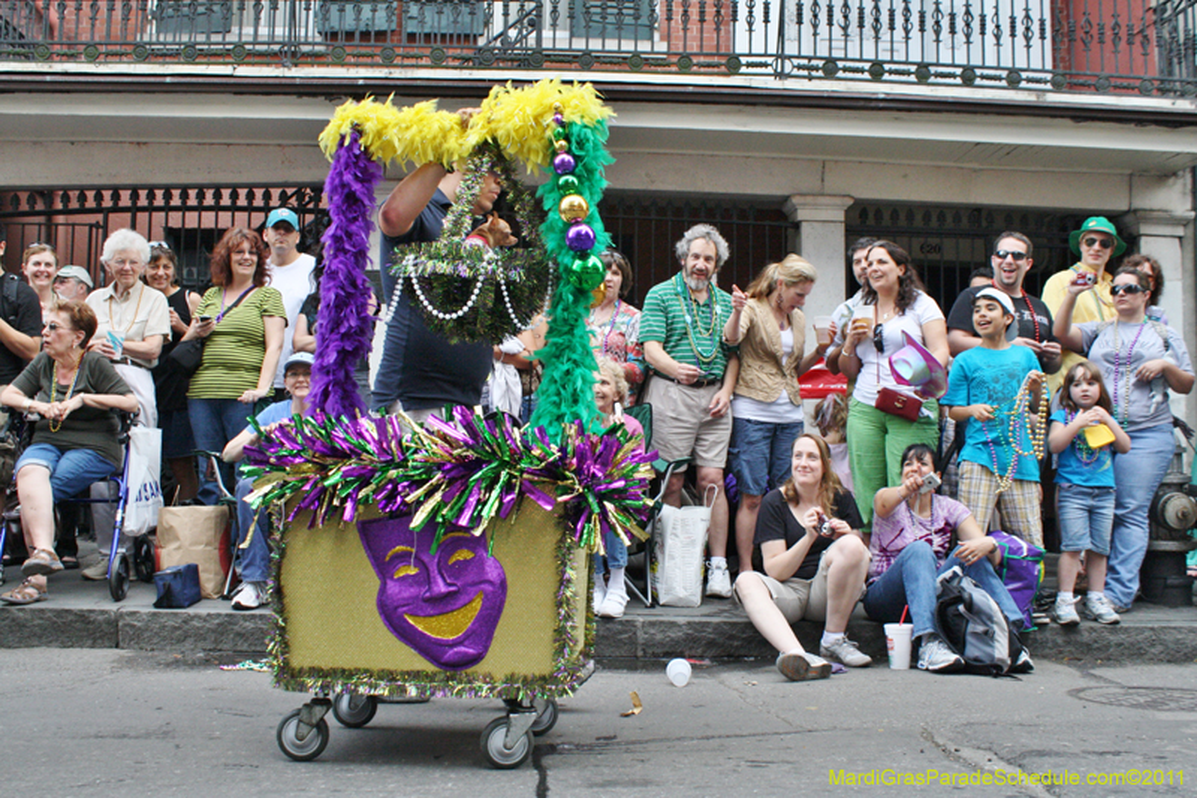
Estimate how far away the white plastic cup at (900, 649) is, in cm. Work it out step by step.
Edges: (899, 623), (897, 669)
Real size ≈ 23.8 cm
Size in the image = √((899 - 897)² + (669 - 623)²) = 46 px
Focal length ≈ 1010 px
Depth = focal length × real size / size in the image = 1010 × 23.8 / 46 = 522.6 cm
